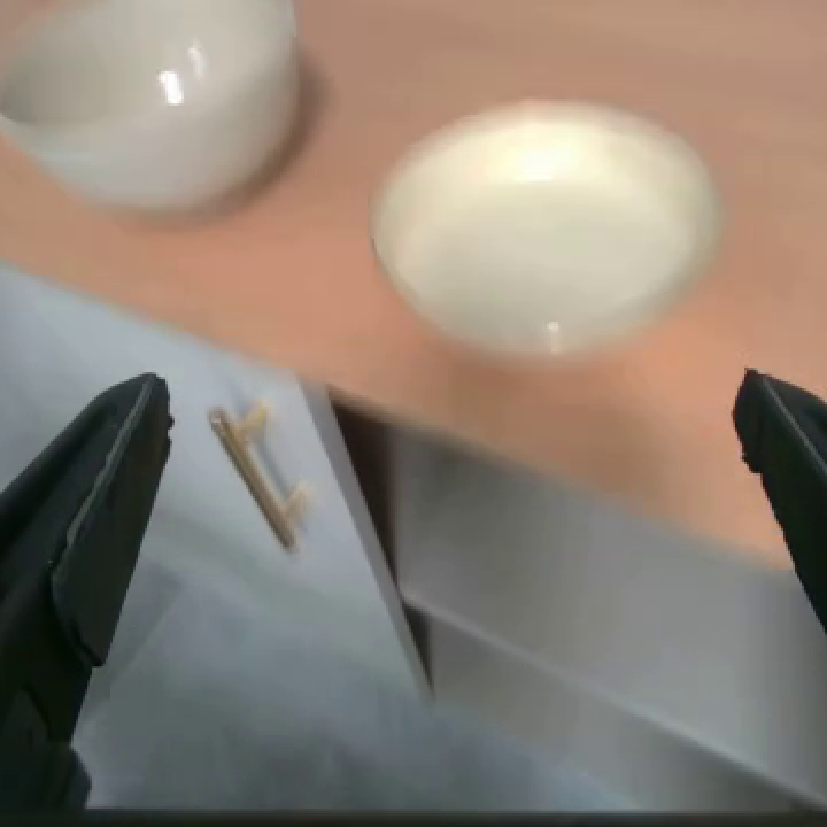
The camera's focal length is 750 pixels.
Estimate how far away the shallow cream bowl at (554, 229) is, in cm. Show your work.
True size ~ 15.4 cm
Endpoints: (373, 229), (717, 229)
Size in pixels = 717 - 373 = 344 px
Distance = focal length * true size / size in pixels = 750 * 15.4 / 344 = 33.6 cm
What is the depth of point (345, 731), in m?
0.945
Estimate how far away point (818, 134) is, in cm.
37.7
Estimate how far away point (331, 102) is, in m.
0.453
